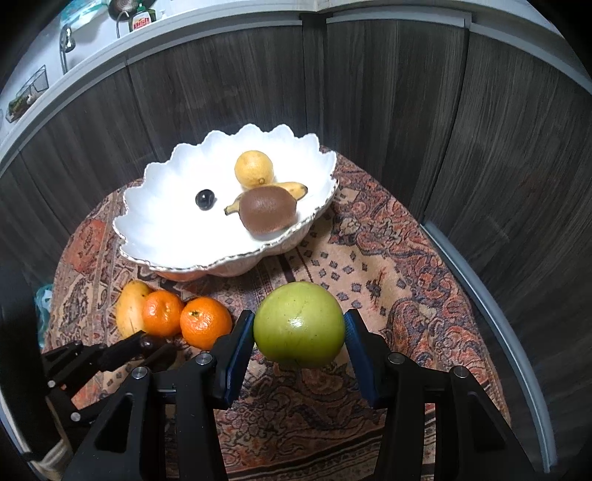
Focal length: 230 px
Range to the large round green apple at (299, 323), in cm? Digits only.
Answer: 9.9
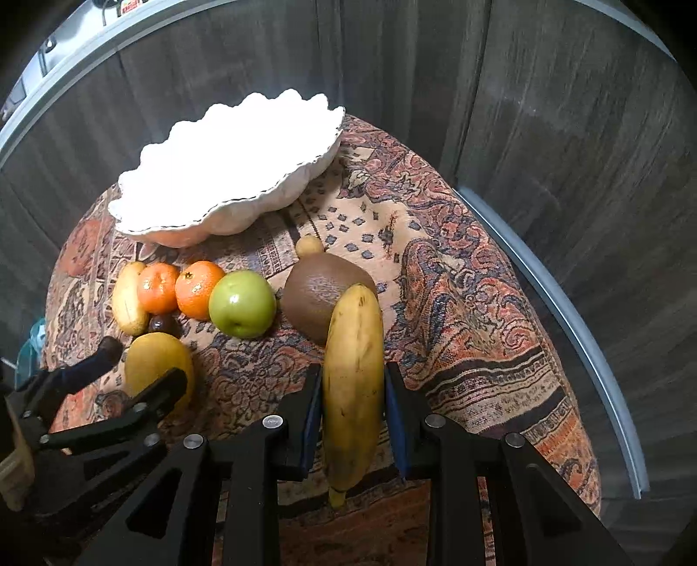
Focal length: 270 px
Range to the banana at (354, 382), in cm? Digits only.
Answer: 9.6
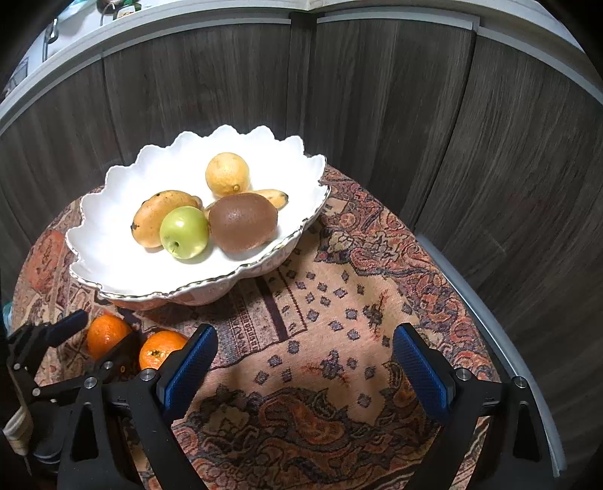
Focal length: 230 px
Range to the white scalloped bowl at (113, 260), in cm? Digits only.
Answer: 18.1
